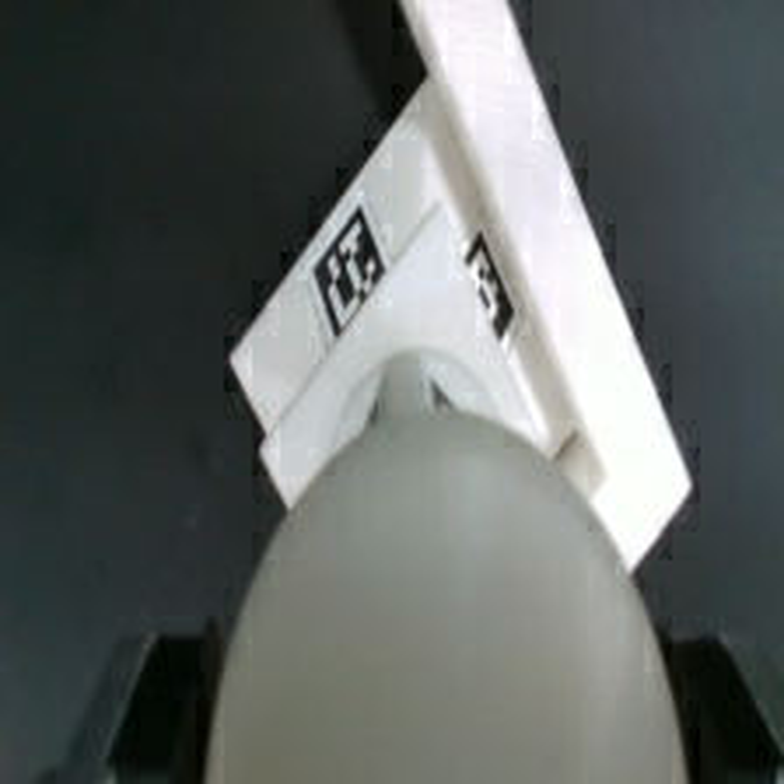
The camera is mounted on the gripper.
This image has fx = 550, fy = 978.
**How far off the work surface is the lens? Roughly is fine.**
19cm

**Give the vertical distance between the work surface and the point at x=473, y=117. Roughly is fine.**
3cm

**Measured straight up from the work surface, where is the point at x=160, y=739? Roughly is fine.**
12cm

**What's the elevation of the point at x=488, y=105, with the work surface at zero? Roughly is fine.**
3cm

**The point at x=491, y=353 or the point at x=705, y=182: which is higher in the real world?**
the point at x=491, y=353

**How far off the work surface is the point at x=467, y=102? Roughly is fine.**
3cm

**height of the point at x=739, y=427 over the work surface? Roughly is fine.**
0cm

